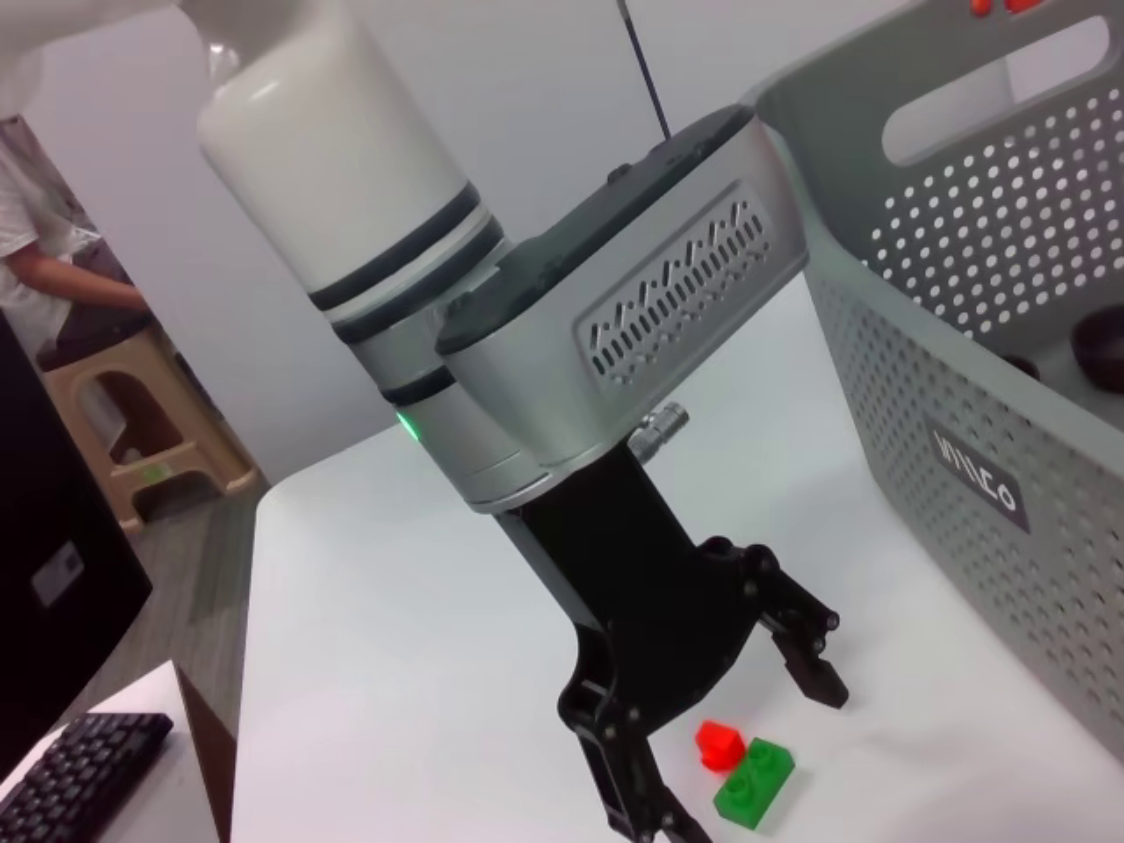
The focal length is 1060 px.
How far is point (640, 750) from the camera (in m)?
0.33
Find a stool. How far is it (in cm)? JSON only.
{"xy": [150, 446], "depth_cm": 264.5}
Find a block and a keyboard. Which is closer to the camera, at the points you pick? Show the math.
Block: at (719, 745), depth ~ 41.0 cm
Keyboard: at (79, 771), depth ~ 88.4 cm
Compare the depths: 41.0 < 88.4
Answer: block
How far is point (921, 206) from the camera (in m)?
0.49
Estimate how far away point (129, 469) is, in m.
2.53
